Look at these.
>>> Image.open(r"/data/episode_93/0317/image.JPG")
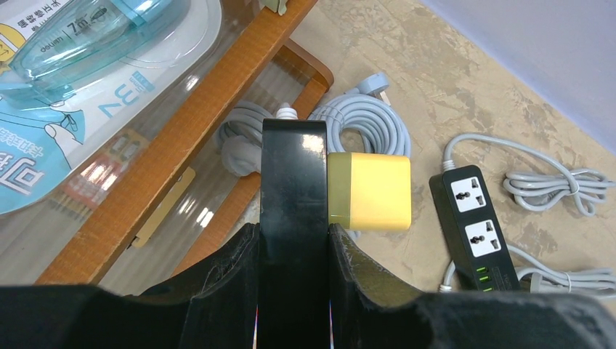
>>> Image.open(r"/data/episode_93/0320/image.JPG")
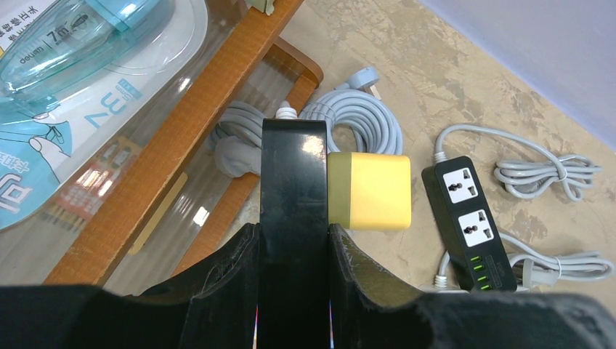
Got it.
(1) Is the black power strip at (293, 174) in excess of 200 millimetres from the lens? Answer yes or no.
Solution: no
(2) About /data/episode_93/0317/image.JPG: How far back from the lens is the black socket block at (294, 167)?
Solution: 137 millimetres
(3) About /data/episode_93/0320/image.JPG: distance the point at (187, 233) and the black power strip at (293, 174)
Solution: 195 millimetres
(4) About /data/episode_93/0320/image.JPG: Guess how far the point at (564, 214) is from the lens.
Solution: 441 millimetres
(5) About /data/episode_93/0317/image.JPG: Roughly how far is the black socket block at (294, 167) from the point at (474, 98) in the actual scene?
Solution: 367 millimetres
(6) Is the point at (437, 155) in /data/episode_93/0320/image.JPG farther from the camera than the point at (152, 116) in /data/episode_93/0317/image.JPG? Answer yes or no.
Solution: yes
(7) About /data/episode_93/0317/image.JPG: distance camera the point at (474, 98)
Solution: 411 millimetres
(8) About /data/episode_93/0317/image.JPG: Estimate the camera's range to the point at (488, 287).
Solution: 327 millimetres
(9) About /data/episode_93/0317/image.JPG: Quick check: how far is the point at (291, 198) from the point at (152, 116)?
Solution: 86 millimetres
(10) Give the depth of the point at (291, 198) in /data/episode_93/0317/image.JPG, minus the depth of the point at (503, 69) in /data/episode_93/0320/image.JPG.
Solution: -304 millimetres
